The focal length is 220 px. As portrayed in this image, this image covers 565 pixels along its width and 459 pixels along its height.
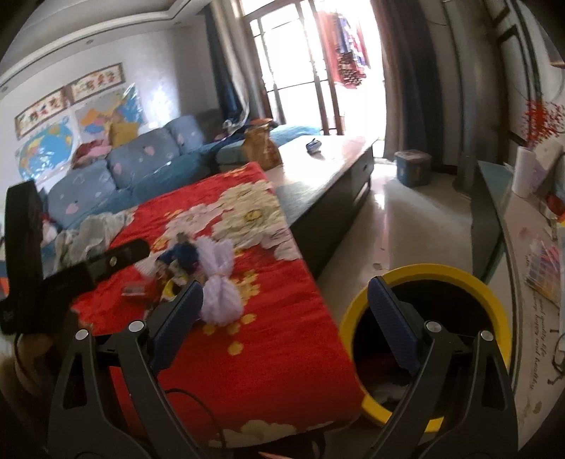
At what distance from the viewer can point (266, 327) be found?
0.222 meters

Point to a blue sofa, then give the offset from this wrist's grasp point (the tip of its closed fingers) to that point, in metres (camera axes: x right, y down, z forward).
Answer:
(141, 170), offset (-1.722, -0.709, 2.076)

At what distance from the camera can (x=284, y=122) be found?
106.02 inches

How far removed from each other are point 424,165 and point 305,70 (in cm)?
177.0

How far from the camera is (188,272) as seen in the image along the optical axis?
306 mm

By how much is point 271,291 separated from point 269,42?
9.985 ft

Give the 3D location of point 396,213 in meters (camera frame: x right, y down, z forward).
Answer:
(0.770, -0.080, 1.326)

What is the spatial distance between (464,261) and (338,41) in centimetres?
268.3

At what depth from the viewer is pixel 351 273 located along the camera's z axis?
39.59 inches

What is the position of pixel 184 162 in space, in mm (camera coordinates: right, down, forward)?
(-1064, -673, 2133)

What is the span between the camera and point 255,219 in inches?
16.47

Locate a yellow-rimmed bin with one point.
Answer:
(494, 300)

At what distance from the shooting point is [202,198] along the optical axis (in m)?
0.611

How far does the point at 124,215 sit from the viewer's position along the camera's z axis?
1.977ft

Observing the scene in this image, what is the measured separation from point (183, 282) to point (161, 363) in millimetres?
246

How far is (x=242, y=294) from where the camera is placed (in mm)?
275

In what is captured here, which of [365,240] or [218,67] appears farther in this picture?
[218,67]

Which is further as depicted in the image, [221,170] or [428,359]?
[221,170]

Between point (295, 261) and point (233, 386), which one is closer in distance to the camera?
point (233, 386)
